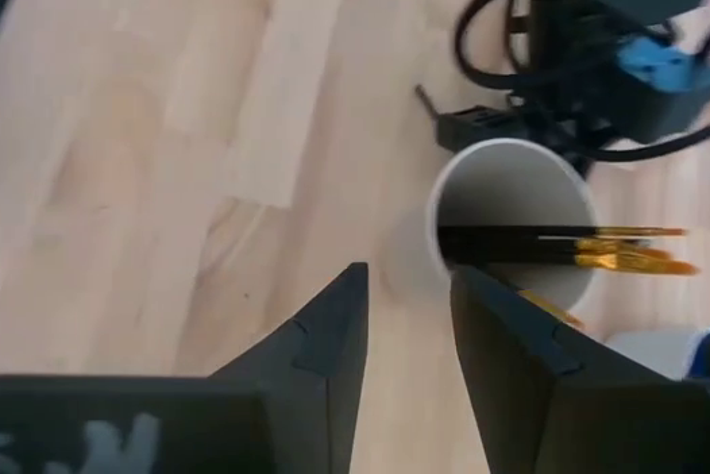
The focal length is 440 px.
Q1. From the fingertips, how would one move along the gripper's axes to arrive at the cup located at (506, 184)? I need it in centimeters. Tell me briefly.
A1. The fingertips need to go 5.7 centimetres right, 0.0 centimetres up and 12.4 centimetres forward.

